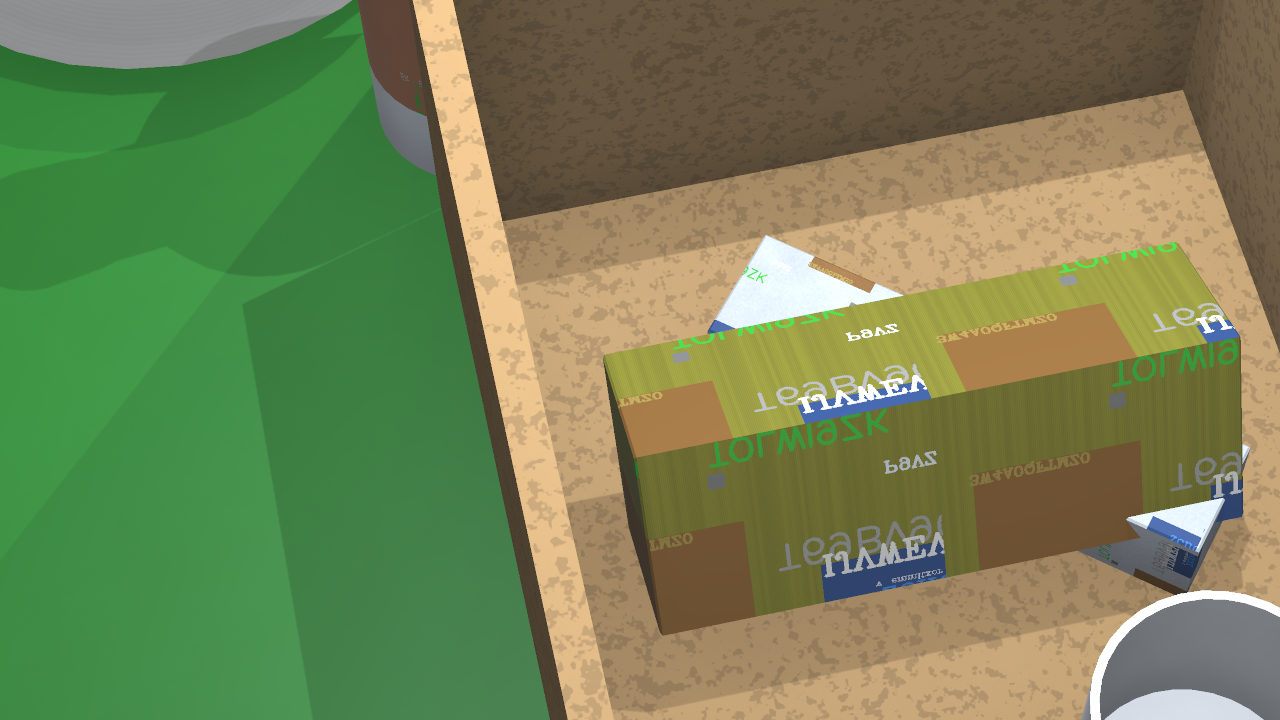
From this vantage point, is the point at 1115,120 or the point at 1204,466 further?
the point at 1115,120

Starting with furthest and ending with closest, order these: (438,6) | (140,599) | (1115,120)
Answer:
(1115,120), (140,599), (438,6)

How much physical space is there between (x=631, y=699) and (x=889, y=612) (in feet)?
0.31

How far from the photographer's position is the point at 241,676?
1.04 m

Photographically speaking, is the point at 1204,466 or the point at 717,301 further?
the point at 717,301

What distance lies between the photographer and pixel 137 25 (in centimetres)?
116.1

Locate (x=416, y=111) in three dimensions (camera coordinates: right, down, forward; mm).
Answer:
(-83, -92, 1103)

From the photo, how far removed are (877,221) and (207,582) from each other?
0.926 feet

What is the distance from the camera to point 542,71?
1045 millimetres

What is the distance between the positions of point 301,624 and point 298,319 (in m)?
0.12

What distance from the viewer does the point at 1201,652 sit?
0.99 meters

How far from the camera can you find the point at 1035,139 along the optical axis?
44.67 inches

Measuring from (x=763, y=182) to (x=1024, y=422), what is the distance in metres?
0.19

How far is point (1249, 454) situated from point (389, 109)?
34.1 centimetres

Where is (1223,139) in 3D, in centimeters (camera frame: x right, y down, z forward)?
(21.6, -8.2, 110.4)

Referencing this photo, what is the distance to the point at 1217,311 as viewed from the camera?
0.99 m

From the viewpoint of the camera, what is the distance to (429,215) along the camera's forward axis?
3.703 ft

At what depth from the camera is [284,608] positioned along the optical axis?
1.05m

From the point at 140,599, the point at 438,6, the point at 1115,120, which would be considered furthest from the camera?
the point at 1115,120

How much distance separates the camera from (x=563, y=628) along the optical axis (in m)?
0.86

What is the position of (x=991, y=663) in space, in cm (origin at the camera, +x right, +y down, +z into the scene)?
(12.1, 10.5, 102.9)

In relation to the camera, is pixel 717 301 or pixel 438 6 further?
pixel 717 301

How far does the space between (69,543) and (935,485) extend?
0.31 meters
